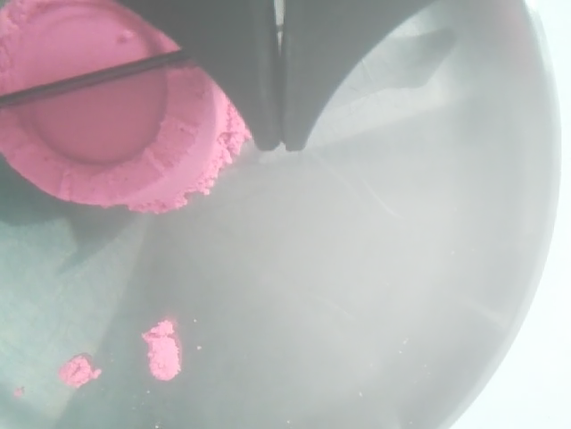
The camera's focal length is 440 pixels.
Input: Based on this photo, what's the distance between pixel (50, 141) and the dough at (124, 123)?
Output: 0.9 inches
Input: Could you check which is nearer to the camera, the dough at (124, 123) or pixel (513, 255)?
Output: the dough at (124, 123)
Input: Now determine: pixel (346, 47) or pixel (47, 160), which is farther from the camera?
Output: pixel (47, 160)
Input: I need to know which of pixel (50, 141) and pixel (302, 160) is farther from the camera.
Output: pixel (302, 160)
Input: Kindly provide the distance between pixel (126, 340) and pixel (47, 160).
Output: 3.0 inches
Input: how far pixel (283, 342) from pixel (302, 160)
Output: 2.7 inches
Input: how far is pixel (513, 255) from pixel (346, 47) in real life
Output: 4.6 inches
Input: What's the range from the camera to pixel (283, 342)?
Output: 6.5 inches
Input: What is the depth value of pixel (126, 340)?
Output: 6.7 inches
